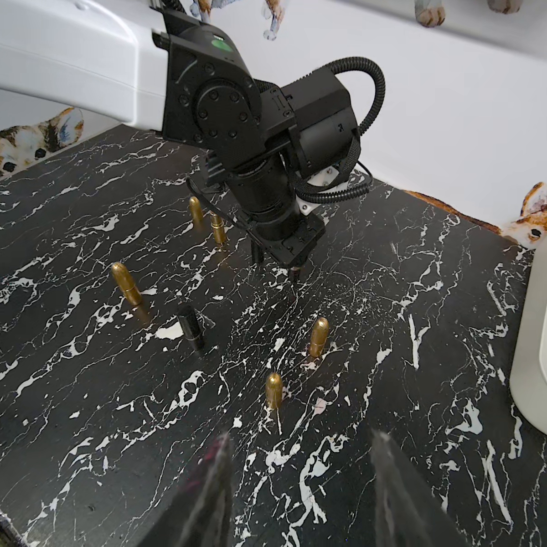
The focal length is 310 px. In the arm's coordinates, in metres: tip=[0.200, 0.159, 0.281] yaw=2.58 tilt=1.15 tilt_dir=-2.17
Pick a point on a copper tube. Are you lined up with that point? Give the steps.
Copper tube: at (274, 380)
Going straight down, the gripper lands at: (286, 514)
Error right in the picture ≈ -0.019 m
Error up in the picture ≈ 0.099 m
Picture right, in the arm's axes = (cos(yaw), sin(yaw)) = (cos(2.58), sin(2.58)) = (-0.846, 0.533)
Picture up, in the arm's axes = (-sin(yaw), cos(yaw)) = (-0.533, -0.846)
Move = error right · picture right + error up · picture up = -0.019 · (-0.846, 0.533) + 0.099 · (-0.533, -0.846) = (-0.037, -0.094) m
Target = tip + move = (0.200, 0.159) + (-0.037, -0.094) = (0.163, 0.065) m
Distance to move = √((-0.037)² + (-0.094)²) = 0.101 m
Lined up (within 0.02 m)? 0.101 ≥ 0.02, so no
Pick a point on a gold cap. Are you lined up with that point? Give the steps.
Gold cap: at (122, 276)
Going straight down, the gripper lands at: (286, 514)
Error right in the picture ≈ -0.219 m
Error up in the picture ≈ 0.222 m
Picture right, in the arm's axes = (cos(yaw), sin(yaw)) = (cos(2.58), sin(2.58)) = (-0.846, 0.533)
Picture up, in the arm's axes = (-sin(yaw), cos(yaw)) = (-0.533, -0.846)
Move = error right · picture right + error up · picture up = -0.219 · (-0.846, 0.533) + 0.222 · (-0.533, -0.846) = (0.067, -0.305) m
Target = tip + move = (0.200, 0.159) + (0.067, -0.305) = (0.267, -0.146) m
Distance to move = √(0.067² + (-0.305)²) = 0.312 m
Lined up (within 0.02 m)? 0.312 ≥ 0.02, so no
